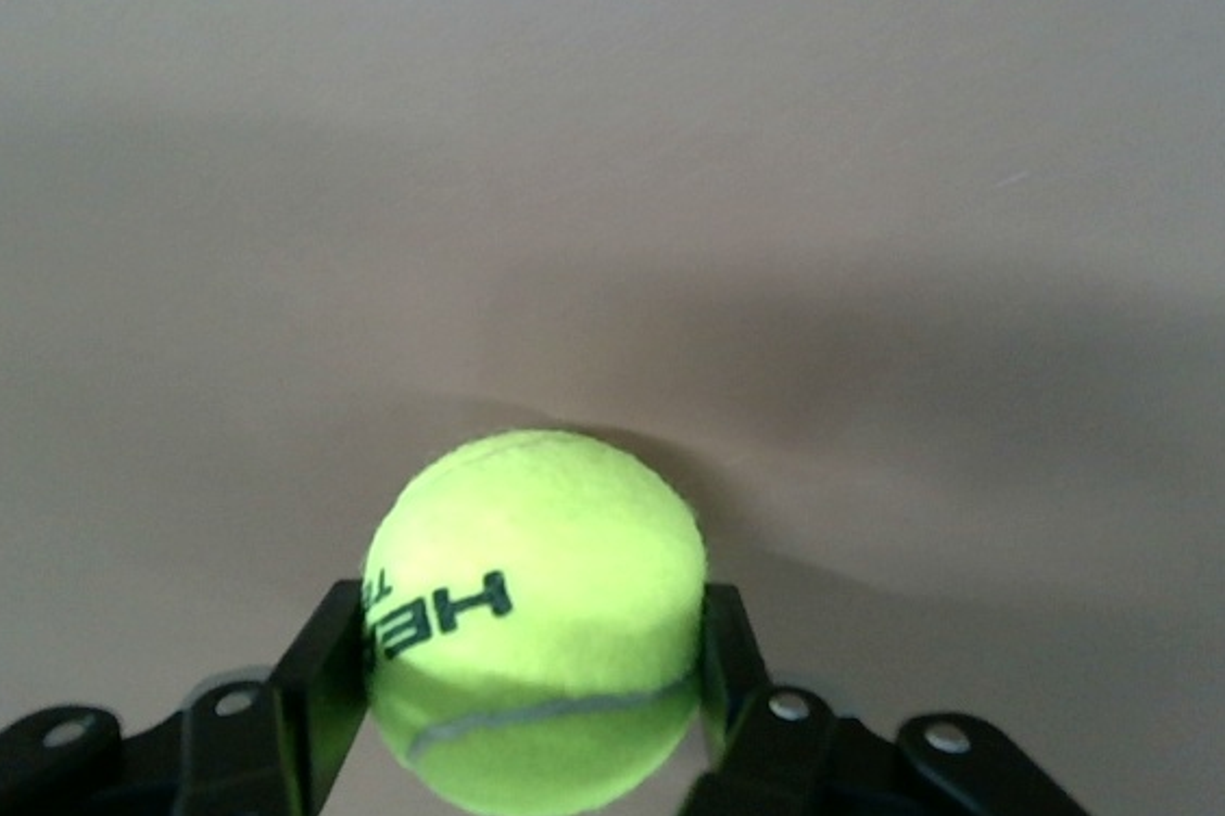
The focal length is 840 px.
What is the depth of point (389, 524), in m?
0.143
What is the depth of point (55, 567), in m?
0.202
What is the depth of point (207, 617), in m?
0.198
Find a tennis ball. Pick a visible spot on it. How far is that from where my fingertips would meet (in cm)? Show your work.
Where the fingertips would meet: pixel (540, 626), depth ≈ 16.4 cm
Tennis ball: pixel (535, 571), depth ≈ 12.8 cm
Ahead = object depth - fingertip depth = 12.8 - 16.4 = -3.6 cm
Right of the fingertips ≈ 0.2 cm
Down from the fingertips ≈ -2.1 cm
Straight-line distance = √(ahead² + right² + down²) = √((-3.6)² + 0.2² + (-2.1)²) = 4.2 cm
